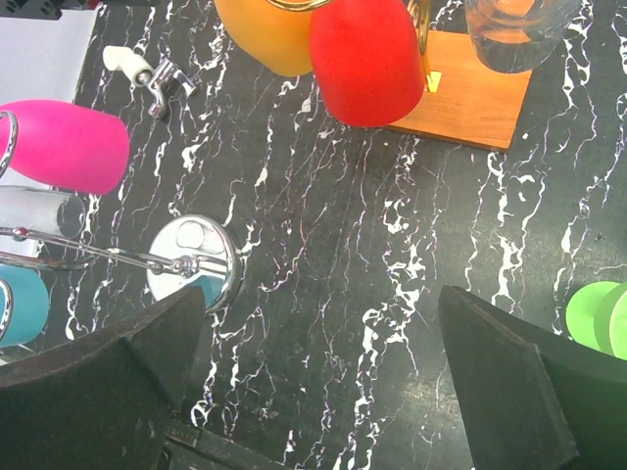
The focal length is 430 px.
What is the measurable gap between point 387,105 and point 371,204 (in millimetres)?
209

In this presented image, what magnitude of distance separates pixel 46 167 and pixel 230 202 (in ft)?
0.808

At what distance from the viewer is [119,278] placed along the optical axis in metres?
0.643

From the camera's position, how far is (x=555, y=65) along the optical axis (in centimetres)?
45.8

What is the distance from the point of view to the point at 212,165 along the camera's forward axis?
0.604 m

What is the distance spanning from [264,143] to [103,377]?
0.518 meters

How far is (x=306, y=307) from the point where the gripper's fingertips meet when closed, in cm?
38.8

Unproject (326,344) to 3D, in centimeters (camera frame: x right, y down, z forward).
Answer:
(1.7, 13.3, 51.6)

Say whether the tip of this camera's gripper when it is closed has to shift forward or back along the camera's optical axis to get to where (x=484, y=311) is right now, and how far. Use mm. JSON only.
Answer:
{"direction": "back", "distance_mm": 41}

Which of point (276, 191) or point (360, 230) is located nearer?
point (360, 230)

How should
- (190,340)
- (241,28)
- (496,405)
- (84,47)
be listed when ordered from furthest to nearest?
(84,47) > (241,28) > (190,340) > (496,405)

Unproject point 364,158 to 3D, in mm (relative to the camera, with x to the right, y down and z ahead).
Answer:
(64, -95, 525)

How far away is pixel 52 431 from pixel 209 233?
510mm

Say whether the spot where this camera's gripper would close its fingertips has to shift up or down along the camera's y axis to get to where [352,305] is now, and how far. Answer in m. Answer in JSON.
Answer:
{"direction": "down", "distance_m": 0.065}

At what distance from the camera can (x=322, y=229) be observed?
0.534 metres

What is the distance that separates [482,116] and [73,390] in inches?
18.72

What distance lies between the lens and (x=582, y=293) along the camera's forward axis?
1.384 feet

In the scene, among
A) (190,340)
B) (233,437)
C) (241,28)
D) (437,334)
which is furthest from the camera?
(233,437)

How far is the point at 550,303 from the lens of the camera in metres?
0.433

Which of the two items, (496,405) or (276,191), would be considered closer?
(496,405)

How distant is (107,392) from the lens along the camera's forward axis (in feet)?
0.278

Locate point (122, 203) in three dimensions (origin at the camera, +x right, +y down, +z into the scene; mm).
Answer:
(-290, -49, 656)

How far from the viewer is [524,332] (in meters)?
0.095

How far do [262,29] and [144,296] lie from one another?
1.442ft

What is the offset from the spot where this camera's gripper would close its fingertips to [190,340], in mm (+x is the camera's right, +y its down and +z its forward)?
(-35, 14, -15)

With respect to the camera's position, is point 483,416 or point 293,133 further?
point 293,133

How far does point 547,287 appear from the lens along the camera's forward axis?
436mm
